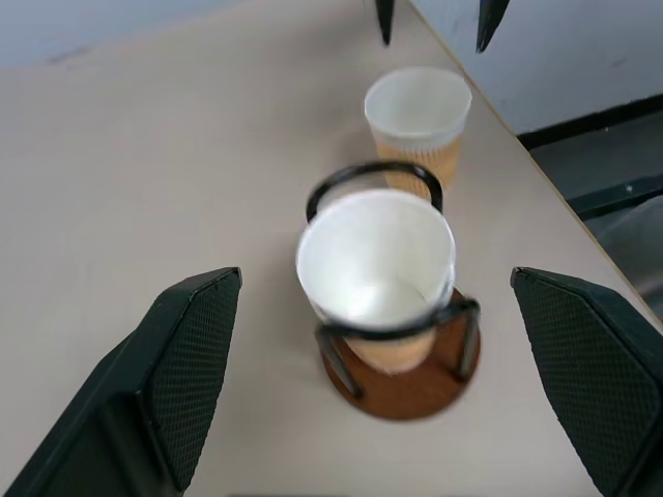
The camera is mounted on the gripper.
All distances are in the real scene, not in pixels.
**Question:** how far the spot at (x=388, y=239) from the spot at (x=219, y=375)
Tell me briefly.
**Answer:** About 16.0cm apart.

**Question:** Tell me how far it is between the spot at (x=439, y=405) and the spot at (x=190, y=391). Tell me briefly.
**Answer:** 20.1cm

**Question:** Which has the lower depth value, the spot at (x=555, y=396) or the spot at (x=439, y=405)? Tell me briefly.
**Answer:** Should be the spot at (x=555, y=396).

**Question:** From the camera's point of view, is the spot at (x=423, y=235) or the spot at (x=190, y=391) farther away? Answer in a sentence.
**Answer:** That's the spot at (x=423, y=235).

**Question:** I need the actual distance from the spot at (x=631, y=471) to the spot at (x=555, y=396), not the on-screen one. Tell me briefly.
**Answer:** Straight line: 2.1cm.

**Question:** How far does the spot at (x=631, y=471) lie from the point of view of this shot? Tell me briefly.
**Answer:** 6.4cm, roughly.

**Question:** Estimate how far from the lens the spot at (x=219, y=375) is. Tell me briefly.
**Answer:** 8.8cm or so.

